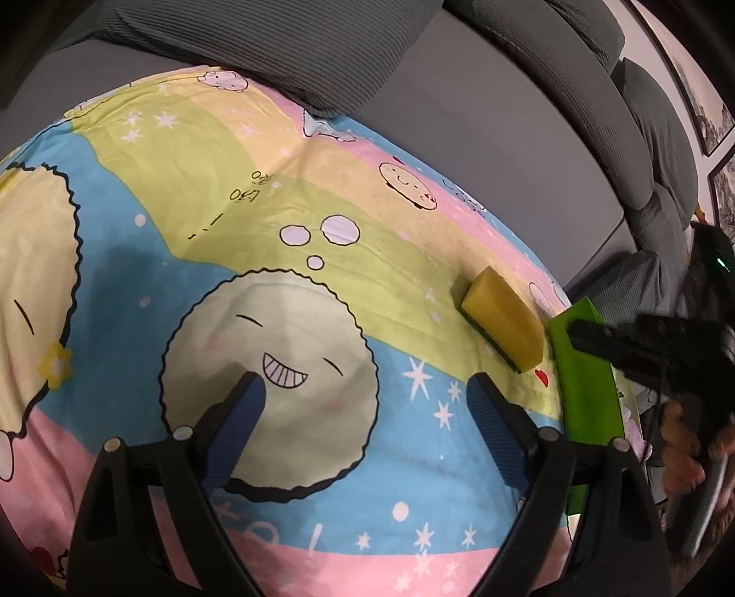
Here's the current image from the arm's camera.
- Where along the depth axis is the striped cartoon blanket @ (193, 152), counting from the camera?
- about 0.16 m
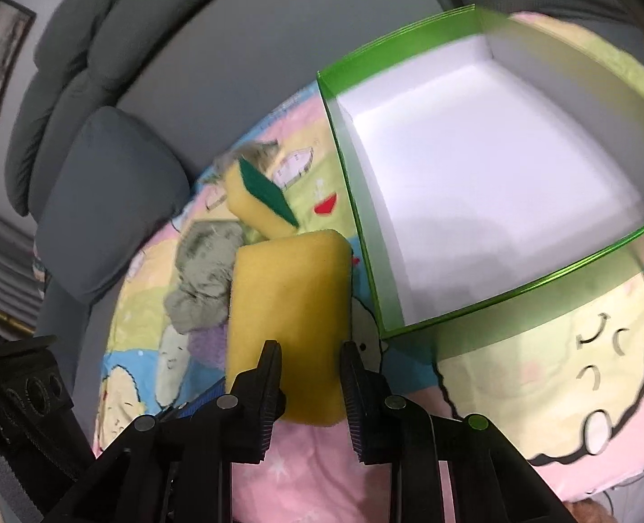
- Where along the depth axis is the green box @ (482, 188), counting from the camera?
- about 0.17 m
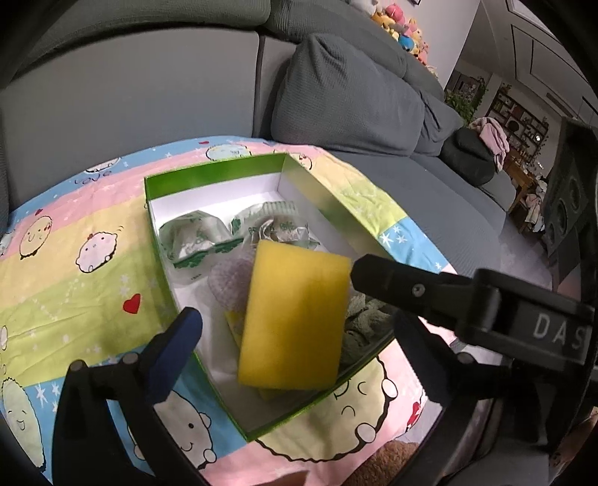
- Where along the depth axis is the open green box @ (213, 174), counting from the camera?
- about 0.26 m
